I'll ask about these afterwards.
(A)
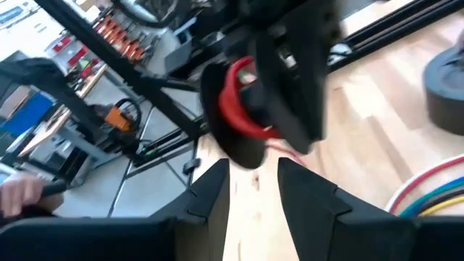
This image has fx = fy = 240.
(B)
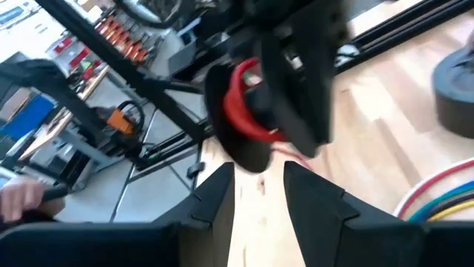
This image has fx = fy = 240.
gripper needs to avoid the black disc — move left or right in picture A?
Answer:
Left
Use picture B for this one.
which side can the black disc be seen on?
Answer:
Right
